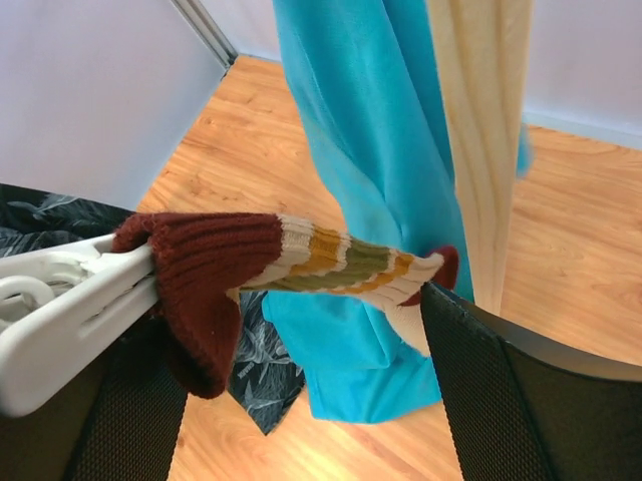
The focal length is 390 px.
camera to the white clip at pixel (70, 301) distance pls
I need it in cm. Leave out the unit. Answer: 5.9
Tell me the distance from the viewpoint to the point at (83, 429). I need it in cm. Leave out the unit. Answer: 7.0
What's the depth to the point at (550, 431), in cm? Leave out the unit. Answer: 6.7
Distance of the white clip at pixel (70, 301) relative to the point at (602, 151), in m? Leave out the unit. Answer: 0.533
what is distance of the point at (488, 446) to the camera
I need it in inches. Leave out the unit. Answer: 3.6
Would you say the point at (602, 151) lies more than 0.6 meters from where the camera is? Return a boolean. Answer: false
